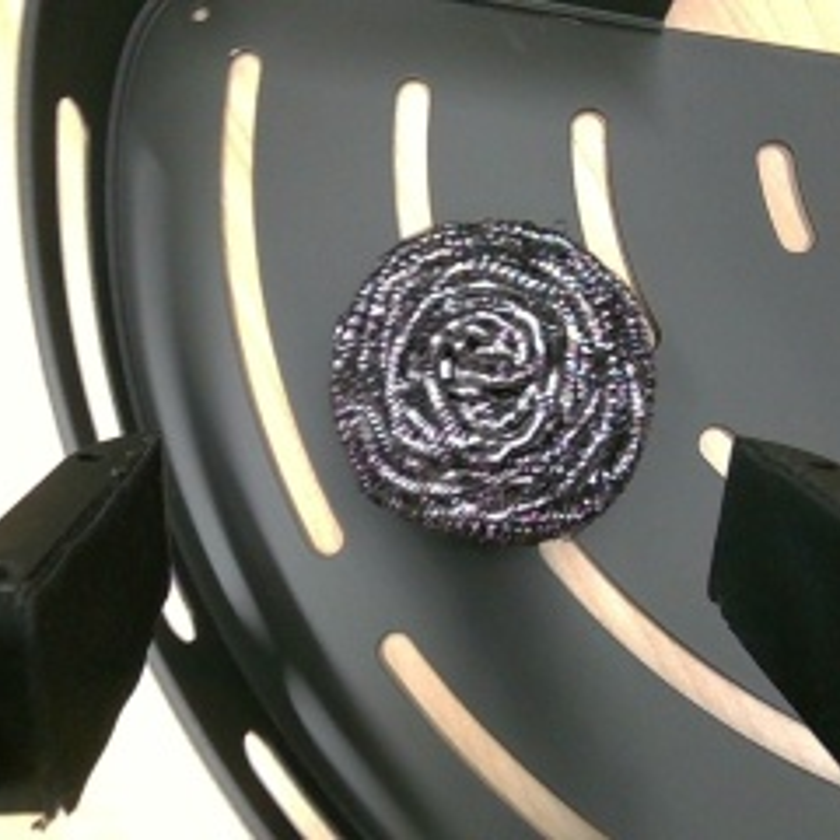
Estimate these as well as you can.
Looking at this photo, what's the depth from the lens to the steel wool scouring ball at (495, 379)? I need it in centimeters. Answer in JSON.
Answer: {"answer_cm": 12.9}
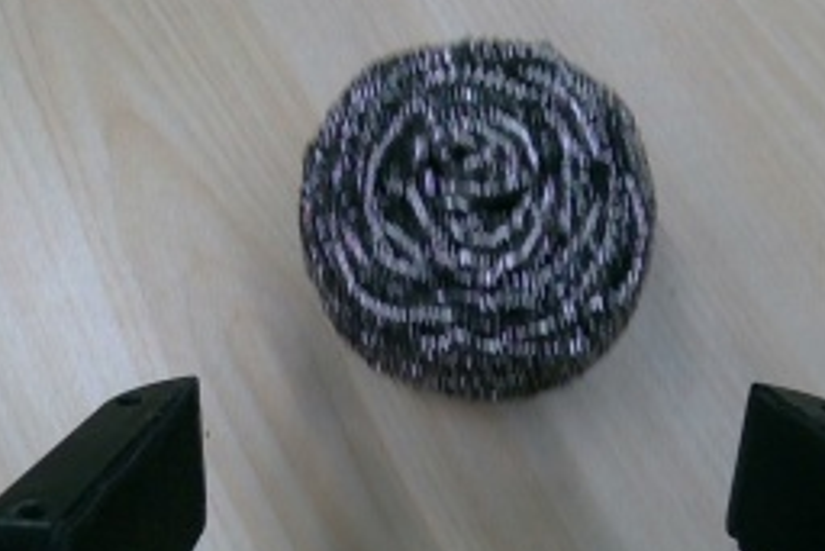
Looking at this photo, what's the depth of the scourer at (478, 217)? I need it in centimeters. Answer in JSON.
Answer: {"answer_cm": 10.4}
